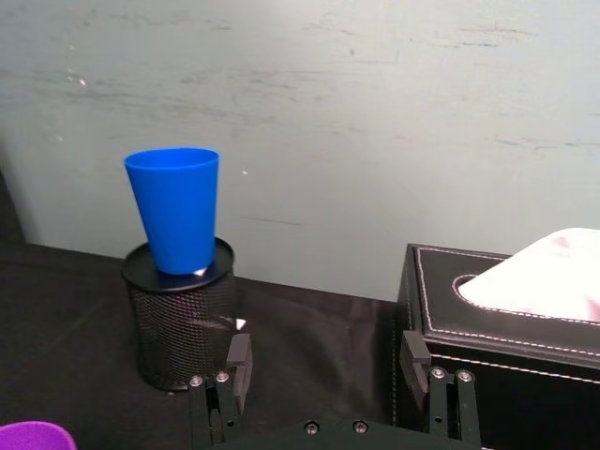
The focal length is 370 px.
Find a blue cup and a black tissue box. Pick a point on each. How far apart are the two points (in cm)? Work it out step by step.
Blue cup: at (175, 209), depth ≈ 24.0 cm
Black tissue box: at (506, 319), depth ≈ 24.0 cm
Difference across the image ≈ 22.8 cm
Depth difference = 24.0 - 24.0 = 0.0 cm
Distance = √(difference across the image² + depth difference²) = √(22.8² + 0.0²) = 22.8 cm
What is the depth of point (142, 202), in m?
0.243
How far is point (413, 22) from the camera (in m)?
0.514
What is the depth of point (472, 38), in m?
0.504
